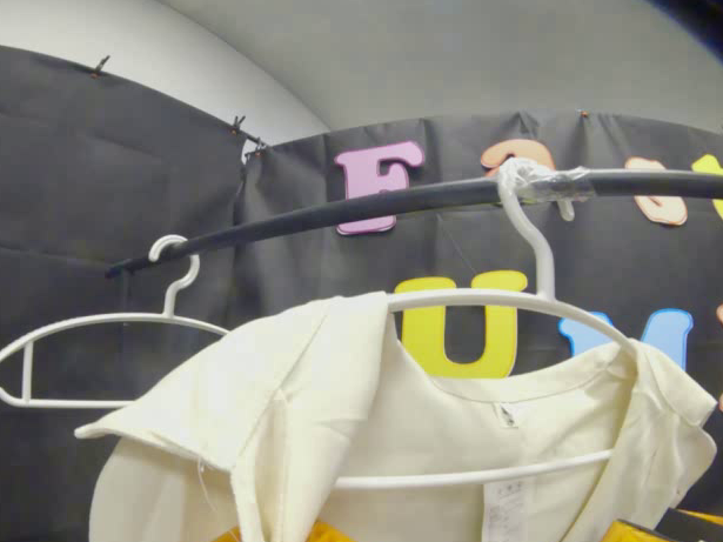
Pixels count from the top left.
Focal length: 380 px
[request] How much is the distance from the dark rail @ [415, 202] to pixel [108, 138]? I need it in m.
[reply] 1.016m.
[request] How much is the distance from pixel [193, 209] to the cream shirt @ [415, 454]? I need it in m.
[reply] 1.079m.
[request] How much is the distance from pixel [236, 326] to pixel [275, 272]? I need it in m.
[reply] 0.208m.
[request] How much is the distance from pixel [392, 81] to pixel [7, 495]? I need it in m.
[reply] 2.957m.
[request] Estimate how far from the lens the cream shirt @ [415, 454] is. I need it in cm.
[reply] 17.2cm.
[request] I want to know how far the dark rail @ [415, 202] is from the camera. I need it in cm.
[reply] 26.1cm.
